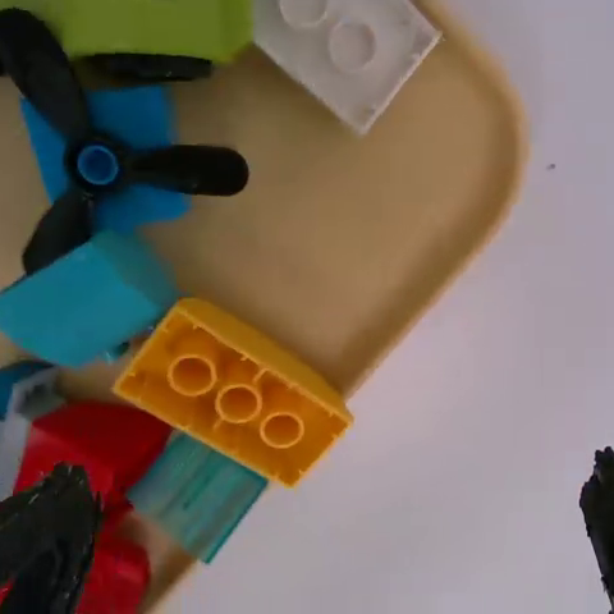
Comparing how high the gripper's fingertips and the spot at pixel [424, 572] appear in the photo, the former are higher.
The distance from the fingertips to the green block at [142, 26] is 0.102 metres.
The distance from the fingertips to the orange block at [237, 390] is 0.065 metres.
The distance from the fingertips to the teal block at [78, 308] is 0.079 metres.
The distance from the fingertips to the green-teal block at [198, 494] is 0.078 metres.
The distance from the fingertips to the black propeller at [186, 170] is 0.080 metres.
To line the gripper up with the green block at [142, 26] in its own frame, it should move 0.039 metres to the left and 0.081 metres up.
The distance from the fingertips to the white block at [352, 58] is 0.107 metres.
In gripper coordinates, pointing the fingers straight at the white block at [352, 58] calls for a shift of 0.005 metres to the right and 0.075 metres up.
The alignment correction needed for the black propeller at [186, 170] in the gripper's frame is 0.035 metres to the left and 0.051 metres up.
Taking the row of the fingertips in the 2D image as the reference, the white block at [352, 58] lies above it.
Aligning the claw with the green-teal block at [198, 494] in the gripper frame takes 0.042 metres to the left and 0.048 metres down.
